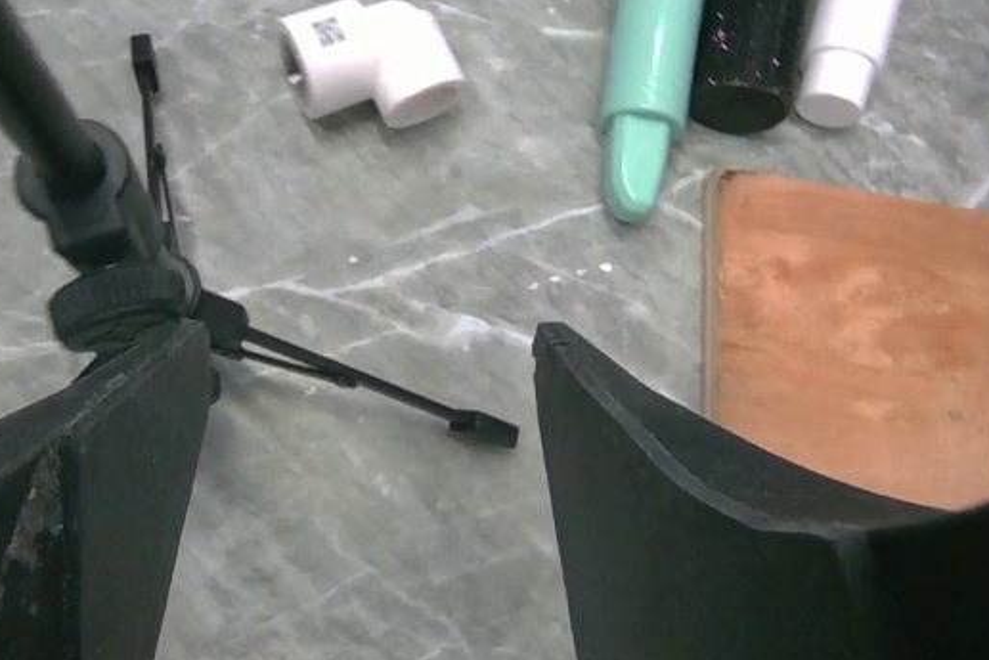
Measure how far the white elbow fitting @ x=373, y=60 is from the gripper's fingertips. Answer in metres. 0.163 metres
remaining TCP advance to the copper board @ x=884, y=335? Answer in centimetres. 8.7 centimetres
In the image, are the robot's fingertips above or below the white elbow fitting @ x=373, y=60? below
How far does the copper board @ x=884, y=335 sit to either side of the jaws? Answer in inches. 7.3 inches right
